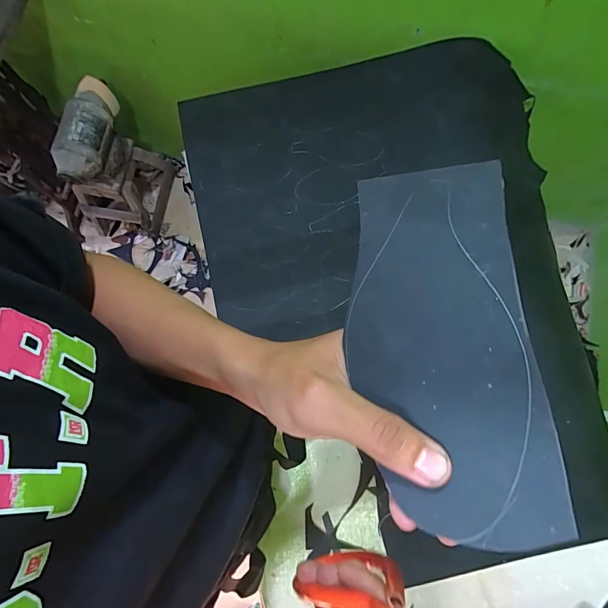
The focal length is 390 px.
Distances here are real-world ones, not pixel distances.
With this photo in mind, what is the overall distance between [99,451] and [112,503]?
35 millimetres

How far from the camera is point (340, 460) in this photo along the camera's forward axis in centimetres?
65.1

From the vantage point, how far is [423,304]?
196mm

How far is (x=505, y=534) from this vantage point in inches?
5.93

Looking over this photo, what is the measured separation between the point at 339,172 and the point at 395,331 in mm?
620

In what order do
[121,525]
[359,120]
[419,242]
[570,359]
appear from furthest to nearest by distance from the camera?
[359,120] → [570,359] → [121,525] → [419,242]

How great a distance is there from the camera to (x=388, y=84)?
0.795 m

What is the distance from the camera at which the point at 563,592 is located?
1.938ft

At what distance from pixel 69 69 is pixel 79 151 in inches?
14.47

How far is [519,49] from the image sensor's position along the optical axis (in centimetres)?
85.3

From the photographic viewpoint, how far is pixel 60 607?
20.3 centimetres

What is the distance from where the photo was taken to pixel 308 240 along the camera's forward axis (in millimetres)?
727

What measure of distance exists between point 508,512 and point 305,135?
0.740 m

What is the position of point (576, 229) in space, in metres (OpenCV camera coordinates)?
(0.970, -0.267, 1.391)

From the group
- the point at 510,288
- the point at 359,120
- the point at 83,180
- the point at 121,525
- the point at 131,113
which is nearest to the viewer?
the point at 510,288

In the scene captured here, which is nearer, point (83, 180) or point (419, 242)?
point (419, 242)

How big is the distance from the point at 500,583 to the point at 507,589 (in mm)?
13

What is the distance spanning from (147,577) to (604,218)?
1.611 metres

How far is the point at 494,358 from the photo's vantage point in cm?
17.0

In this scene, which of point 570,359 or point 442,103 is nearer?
point 570,359

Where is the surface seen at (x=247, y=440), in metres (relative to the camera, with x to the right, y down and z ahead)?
(-0.055, 0.132, 0.383)

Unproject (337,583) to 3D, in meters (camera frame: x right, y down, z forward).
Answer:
(0.021, 0.174, 0.247)

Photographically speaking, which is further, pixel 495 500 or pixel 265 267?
pixel 265 267
